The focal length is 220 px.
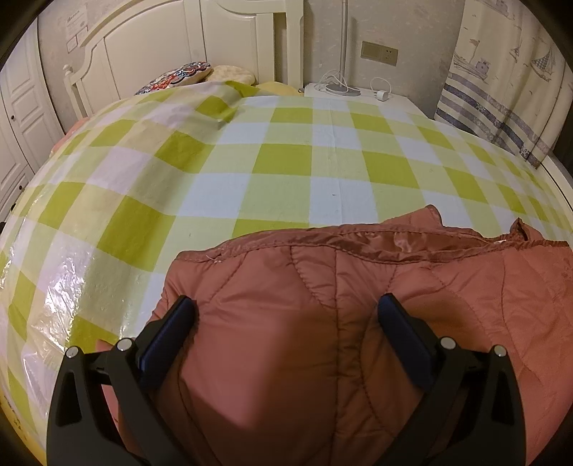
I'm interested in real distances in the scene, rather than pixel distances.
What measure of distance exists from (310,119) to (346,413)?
1.040ft

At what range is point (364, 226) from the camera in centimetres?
13.1

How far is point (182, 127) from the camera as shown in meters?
0.23

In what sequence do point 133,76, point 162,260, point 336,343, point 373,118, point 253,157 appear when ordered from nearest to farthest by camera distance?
point 336,343
point 162,260
point 253,157
point 373,118
point 133,76

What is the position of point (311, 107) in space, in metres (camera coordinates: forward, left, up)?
(0.305, -0.040, 0.203)

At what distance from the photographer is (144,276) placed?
14.9cm

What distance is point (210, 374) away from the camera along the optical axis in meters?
0.08

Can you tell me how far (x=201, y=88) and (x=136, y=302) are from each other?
13.16 inches

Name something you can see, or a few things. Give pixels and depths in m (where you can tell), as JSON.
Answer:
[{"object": "rust-red quilted jacket", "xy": [358, 304], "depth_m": 0.106}, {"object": "bedside table", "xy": [365, 96], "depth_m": 0.764}, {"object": "white headboard", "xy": [172, 50]}, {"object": "green-and-white checked bed cover", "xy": [286, 161], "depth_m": 0.219}]

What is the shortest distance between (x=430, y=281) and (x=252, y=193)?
0.16 m

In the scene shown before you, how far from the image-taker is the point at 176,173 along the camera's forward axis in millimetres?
204

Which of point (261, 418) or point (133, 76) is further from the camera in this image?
point (133, 76)

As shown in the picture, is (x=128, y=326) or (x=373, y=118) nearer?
(x=128, y=326)

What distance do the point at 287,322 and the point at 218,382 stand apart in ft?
0.14

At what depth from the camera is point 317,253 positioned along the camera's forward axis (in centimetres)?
12.0

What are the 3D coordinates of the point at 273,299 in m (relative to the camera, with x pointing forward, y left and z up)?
(0.104, 0.006, -0.031)

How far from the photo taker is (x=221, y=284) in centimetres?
11.4

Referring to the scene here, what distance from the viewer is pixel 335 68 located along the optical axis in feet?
2.62
